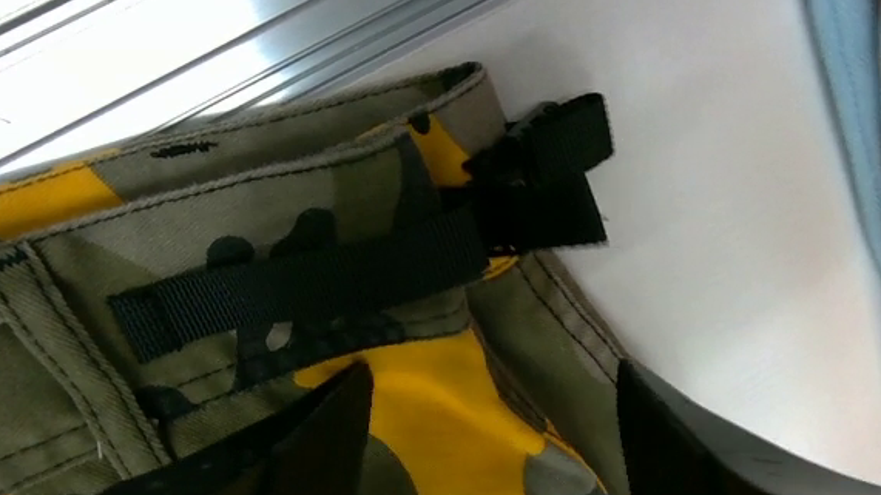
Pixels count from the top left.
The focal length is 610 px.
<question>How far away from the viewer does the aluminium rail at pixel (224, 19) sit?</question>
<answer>About 5.3 inches.</answer>
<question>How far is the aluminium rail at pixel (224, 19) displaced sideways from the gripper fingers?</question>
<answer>2.3 inches to the left.</answer>
